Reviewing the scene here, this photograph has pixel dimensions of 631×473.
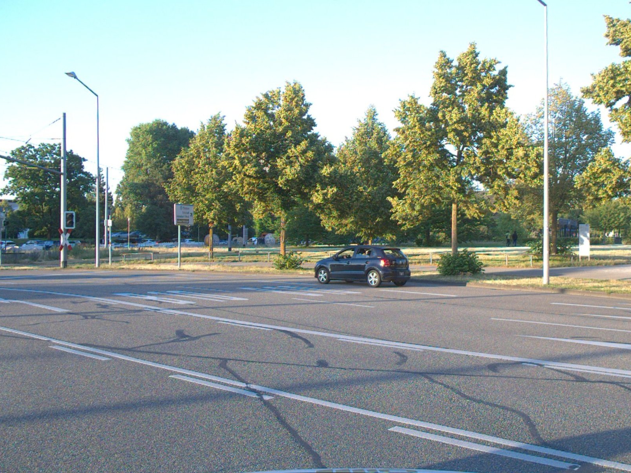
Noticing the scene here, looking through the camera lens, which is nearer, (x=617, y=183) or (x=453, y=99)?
(x=617, y=183)

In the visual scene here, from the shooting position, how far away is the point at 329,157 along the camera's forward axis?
109 feet

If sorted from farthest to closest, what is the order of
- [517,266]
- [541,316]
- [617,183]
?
[517,266] → [617,183] → [541,316]

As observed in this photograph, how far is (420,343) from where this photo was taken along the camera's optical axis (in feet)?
31.5

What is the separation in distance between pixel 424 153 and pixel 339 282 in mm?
6261

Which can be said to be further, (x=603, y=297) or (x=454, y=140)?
(x=454, y=140)

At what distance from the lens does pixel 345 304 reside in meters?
15.9

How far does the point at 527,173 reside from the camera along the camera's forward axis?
2478cm

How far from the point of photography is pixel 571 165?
3032cm

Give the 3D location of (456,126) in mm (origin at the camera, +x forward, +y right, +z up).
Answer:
(24526, 5452, 4057)

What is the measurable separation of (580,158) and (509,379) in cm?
2555

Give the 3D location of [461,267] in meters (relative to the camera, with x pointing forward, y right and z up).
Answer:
(26.37, 6.08, -1.21)

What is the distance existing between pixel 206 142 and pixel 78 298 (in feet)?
93.9

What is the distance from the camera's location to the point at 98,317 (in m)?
12.7

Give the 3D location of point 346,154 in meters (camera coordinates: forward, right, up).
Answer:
(39.21, 1.88, 4.80)

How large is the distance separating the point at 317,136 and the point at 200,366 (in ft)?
88.3

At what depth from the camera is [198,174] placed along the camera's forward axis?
4527 centimetres

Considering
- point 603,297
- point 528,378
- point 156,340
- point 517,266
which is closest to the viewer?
point 528,378

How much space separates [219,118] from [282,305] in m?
32.4

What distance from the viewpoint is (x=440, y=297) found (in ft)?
59.3

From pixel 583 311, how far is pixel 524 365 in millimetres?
7367

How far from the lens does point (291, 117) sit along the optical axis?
107 ft
